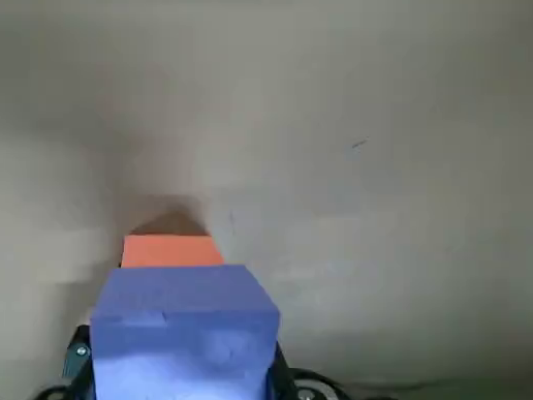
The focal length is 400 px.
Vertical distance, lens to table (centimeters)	26.9
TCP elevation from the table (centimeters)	12.9
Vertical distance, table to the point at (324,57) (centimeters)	0.0
